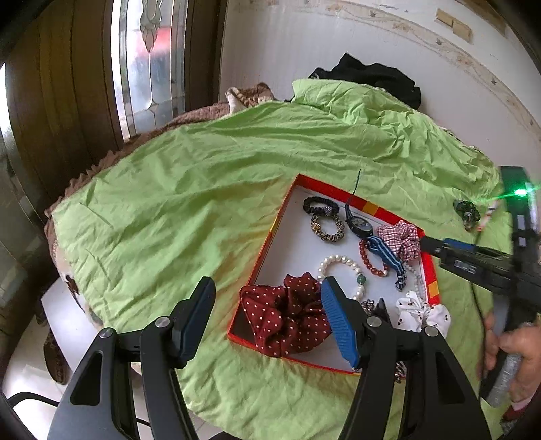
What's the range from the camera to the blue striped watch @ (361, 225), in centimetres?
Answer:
approx. 30.0 centimetres
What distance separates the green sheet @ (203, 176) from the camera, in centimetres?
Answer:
approx. 31.0 centimetres
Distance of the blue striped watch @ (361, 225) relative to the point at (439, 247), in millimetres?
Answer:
approx. 142 millimetres
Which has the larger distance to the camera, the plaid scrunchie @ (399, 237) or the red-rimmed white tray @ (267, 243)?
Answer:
the plaid scrunchie
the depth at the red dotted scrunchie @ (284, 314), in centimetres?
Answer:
approx. 17.1 centimetres
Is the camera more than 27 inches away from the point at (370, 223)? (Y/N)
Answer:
N
